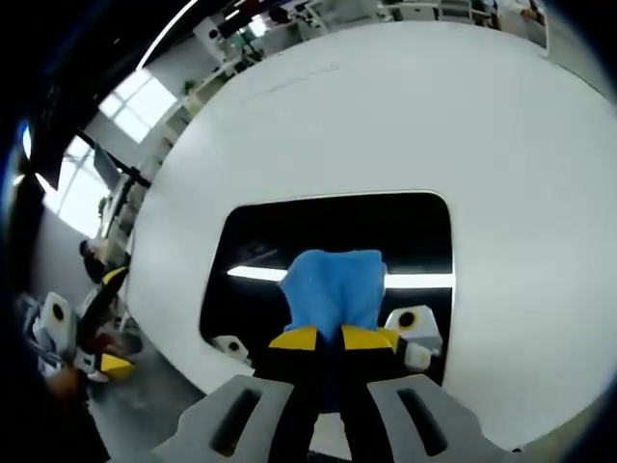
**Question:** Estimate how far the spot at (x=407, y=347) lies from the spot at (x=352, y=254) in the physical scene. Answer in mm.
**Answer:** 71

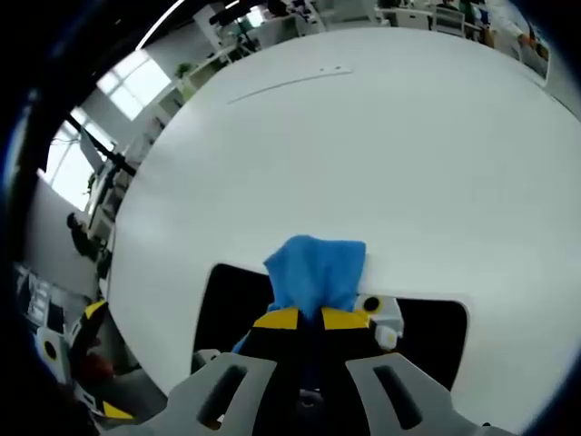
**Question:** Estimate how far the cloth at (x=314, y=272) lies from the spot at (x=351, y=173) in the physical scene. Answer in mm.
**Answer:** 107

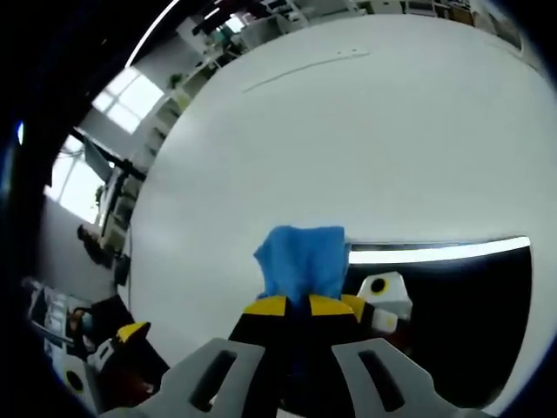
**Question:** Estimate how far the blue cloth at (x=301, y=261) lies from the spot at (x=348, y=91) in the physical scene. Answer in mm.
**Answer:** 234

